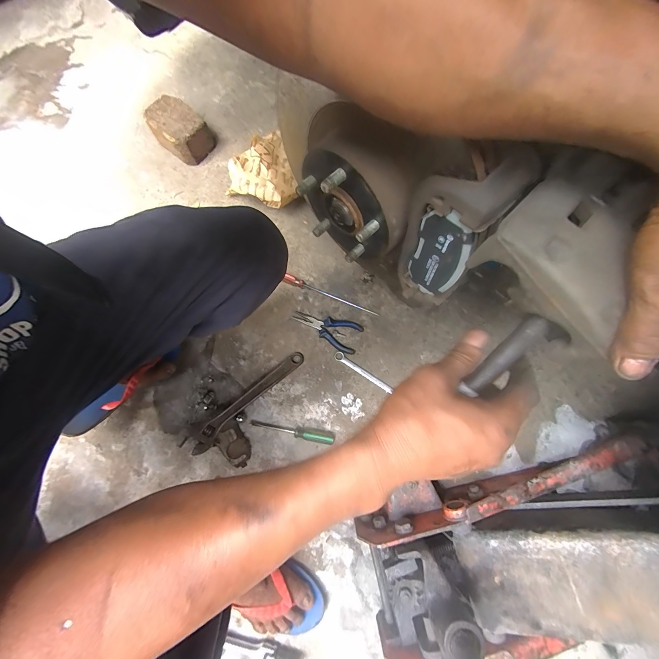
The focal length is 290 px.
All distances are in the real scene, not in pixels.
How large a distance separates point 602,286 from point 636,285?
0.015 meters

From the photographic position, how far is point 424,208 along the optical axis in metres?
0.256

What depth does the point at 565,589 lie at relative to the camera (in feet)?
1.238

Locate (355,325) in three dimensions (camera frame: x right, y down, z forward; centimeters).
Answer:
(5.9, -1.0, 65.5)

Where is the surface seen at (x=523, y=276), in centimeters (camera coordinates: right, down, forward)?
(14.3, -3.9, 21.3)

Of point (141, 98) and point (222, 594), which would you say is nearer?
point (222, 594)

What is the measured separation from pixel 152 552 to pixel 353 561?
51.9 cm

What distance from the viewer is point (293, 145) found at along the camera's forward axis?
1.226 feet

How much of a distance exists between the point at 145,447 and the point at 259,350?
1.000 feet

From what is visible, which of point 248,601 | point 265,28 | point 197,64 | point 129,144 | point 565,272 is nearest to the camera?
point 265,28

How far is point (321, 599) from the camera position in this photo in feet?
1.708

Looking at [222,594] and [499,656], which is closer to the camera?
[222,594]

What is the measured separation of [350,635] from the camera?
525 mm

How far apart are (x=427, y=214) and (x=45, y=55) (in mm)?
1398

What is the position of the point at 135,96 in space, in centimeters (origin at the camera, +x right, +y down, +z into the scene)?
(-60.8, -73.0, 90.2)

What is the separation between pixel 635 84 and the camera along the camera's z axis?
0.129 metres

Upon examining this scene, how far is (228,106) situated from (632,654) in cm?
153.4

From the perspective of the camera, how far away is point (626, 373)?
7.60 inches

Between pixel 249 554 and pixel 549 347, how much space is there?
0.890ft

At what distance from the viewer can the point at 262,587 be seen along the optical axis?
487 millimetres

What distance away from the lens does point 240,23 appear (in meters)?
0.158

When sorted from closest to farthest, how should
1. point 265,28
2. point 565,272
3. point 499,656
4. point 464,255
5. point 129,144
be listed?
point 265,28 < point 565,272 < point 464,255 < point 499,656 < point 129,144

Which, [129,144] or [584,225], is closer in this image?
[584,225]
